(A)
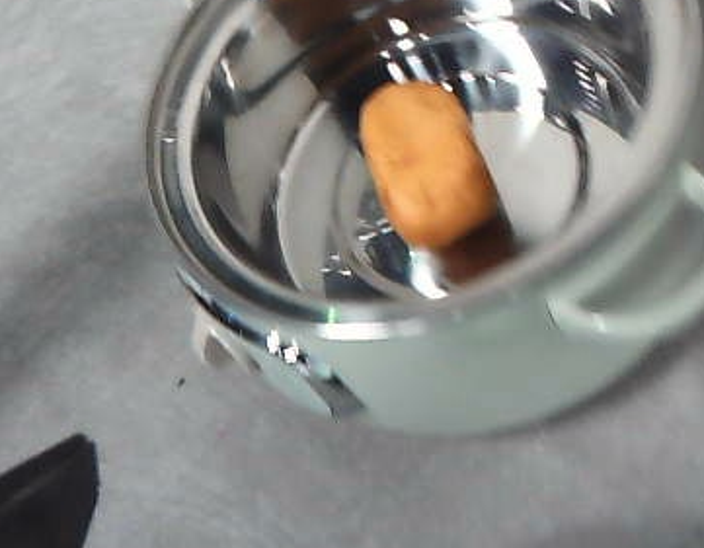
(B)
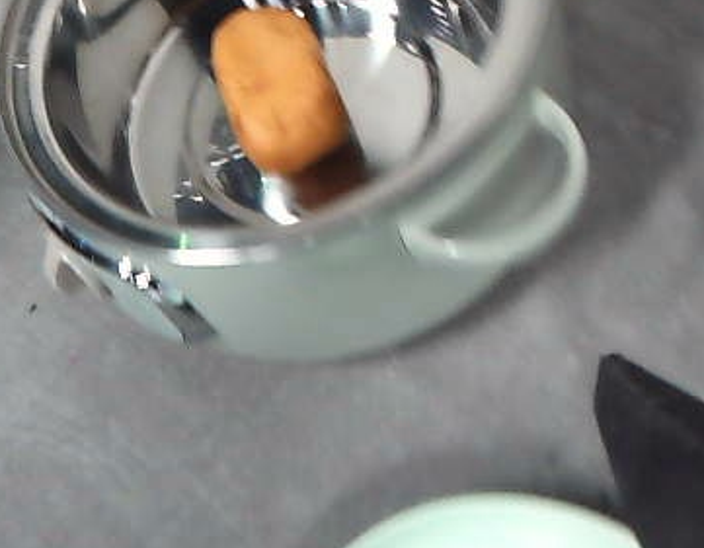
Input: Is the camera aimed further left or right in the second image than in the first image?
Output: right
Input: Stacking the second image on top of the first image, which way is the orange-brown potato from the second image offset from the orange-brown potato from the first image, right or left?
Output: left
